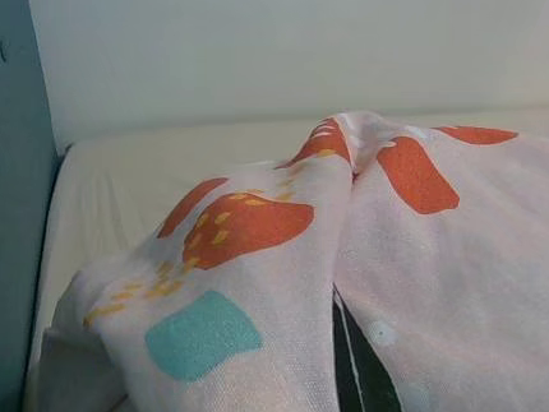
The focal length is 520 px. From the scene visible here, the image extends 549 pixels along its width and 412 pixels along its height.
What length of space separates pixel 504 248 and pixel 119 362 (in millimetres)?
81

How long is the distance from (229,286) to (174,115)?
821mm

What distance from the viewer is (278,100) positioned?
90.5cm

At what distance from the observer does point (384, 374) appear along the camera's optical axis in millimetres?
78

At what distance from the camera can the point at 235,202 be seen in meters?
0.103

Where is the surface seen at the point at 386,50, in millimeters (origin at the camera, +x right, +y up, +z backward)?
(191, 269, -902)

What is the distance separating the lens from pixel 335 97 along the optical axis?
36.63 inches

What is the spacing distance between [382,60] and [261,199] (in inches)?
34.19

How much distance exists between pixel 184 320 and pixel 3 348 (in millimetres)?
430

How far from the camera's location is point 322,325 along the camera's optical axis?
0.077 metres

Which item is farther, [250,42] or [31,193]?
[250,42]

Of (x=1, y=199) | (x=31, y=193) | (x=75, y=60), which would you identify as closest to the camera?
(x=1, y=199)

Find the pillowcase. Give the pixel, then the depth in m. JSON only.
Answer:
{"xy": [248, 304], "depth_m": 0.077}

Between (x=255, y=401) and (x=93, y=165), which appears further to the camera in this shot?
(x=93, y=165)

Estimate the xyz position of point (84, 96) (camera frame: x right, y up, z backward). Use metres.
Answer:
(-0.302, 0.175, -0.806)

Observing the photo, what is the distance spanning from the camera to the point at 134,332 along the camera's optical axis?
0.079 m

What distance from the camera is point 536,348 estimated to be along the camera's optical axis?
92 millimetres

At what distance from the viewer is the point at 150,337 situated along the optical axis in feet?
0.249
